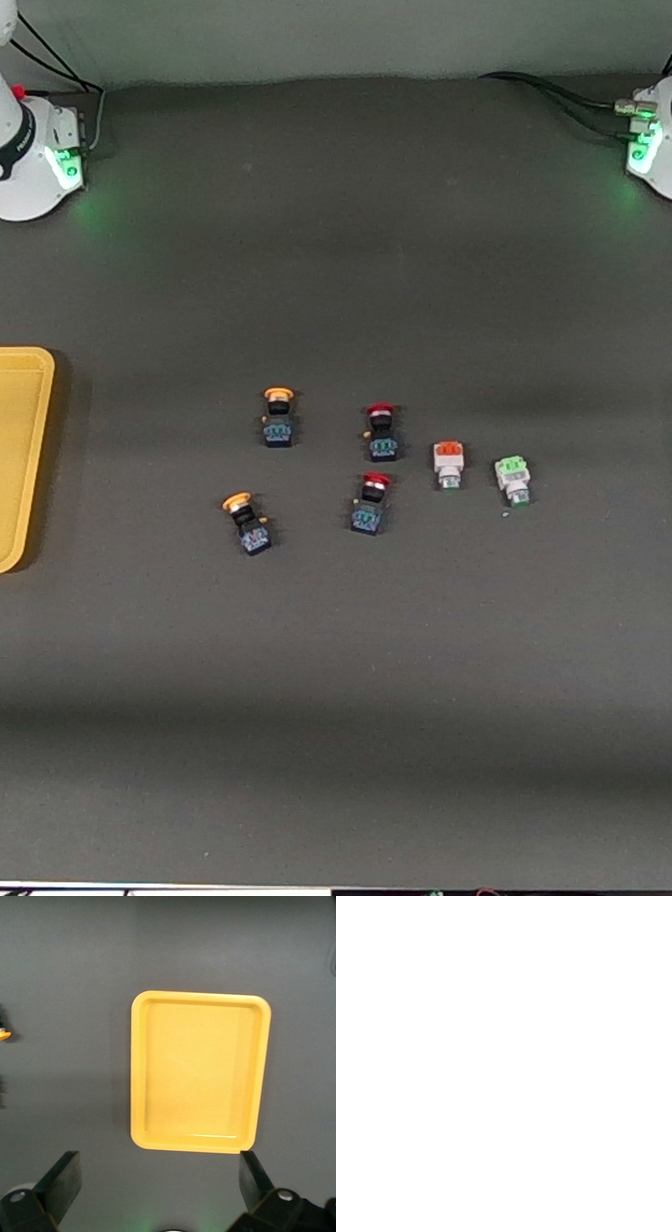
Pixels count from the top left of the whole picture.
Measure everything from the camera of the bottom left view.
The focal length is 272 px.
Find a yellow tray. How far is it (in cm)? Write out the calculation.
Pixel: (199, 1078)
Endpoints: (193, 1151), (202, 993)
Apparent span = √((202 - 193)² + (1151 - 993)²) = 158 px
Real span ≈ 33.2 cm
Distance from the camera = focal length · real span / apparent span = 272 · 33.2 / 158 = 57.2 cm
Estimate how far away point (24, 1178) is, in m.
0.652
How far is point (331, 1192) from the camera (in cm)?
62.8
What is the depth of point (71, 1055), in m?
0.574
